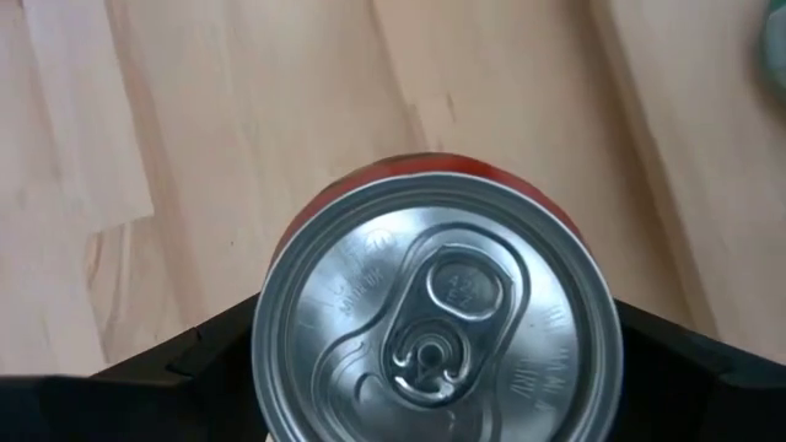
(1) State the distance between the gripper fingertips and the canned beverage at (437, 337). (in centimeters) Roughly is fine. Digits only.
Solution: 4
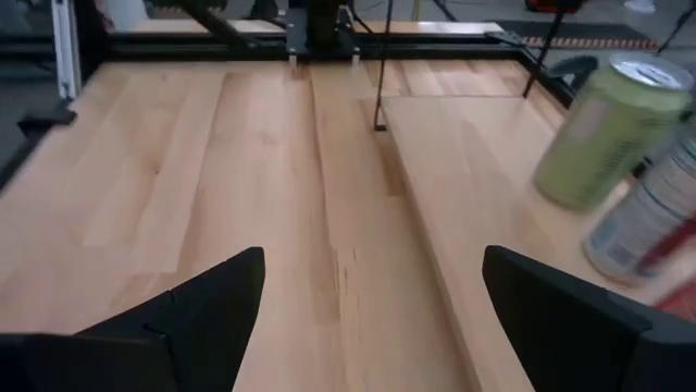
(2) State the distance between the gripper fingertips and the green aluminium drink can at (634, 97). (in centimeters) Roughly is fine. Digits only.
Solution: 26
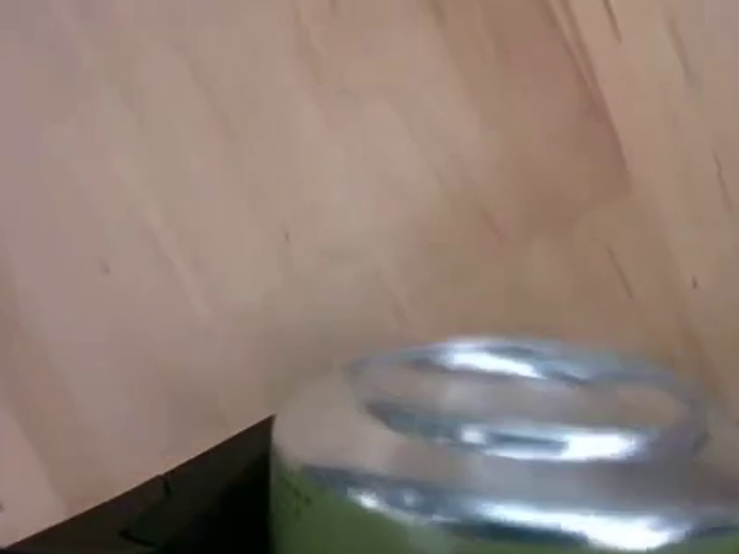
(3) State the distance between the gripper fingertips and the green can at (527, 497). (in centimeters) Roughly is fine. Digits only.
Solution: 4
